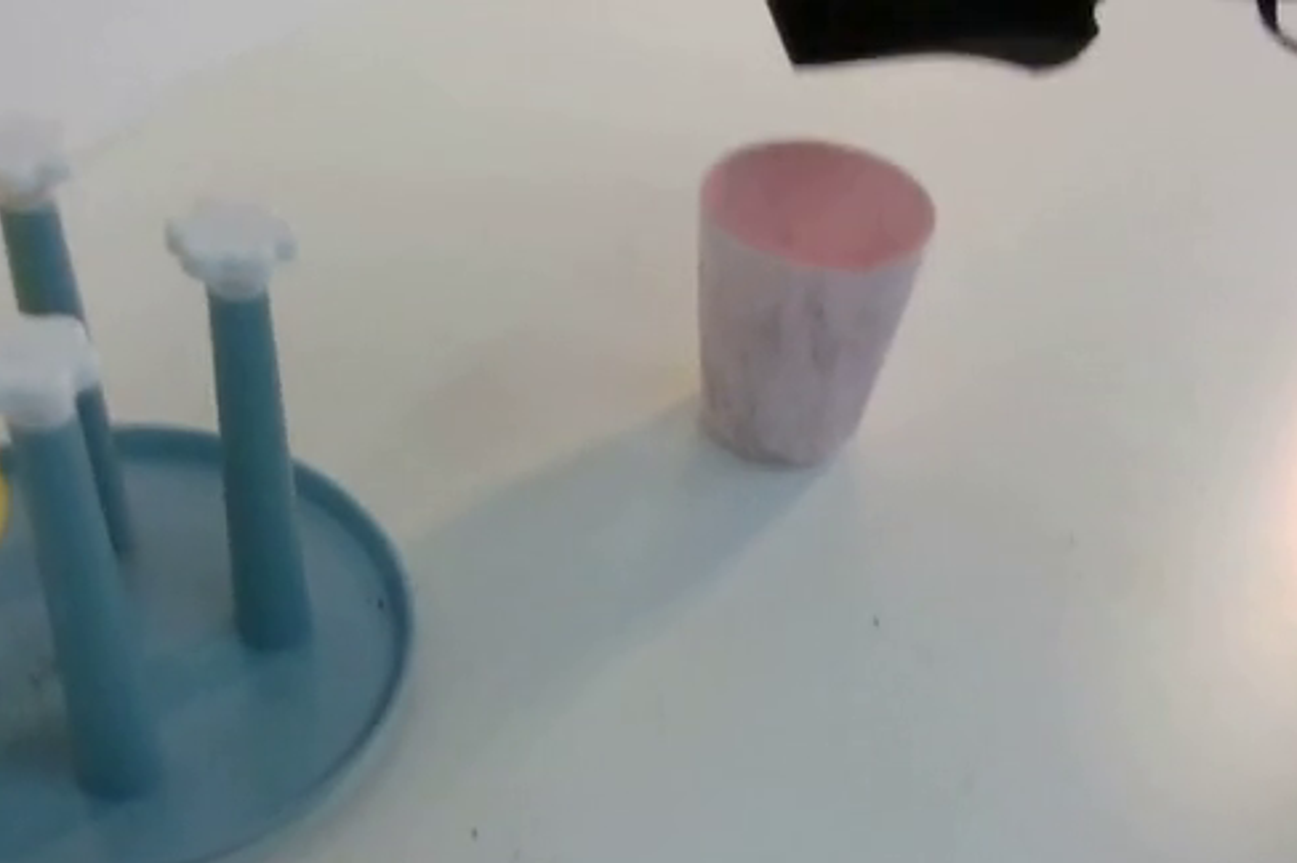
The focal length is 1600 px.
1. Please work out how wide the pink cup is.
6.6 centimetres
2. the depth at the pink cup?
50.0 centimetres
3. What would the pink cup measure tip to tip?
10.5 centimetres
